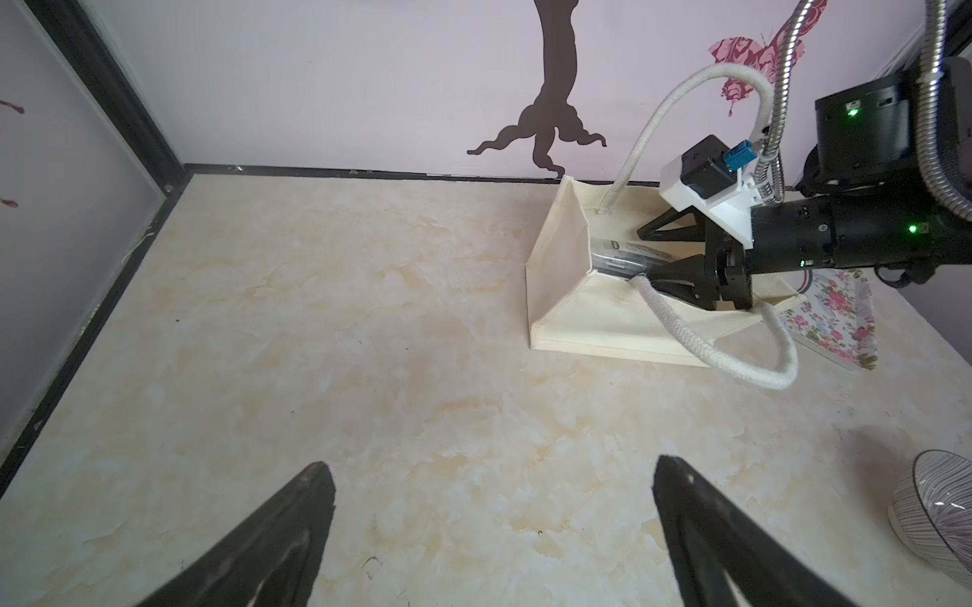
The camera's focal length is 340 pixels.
Should you shift left or right to be lined up with the bag at (589, 314)?

Confirmed: right.

How much reach is still needed along the approach axis to get level with the bag at (589, 314)?

0.239m in the pointing direction.

